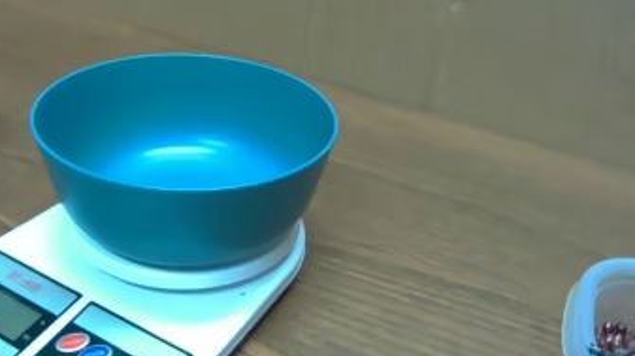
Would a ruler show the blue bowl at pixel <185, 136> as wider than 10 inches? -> nope
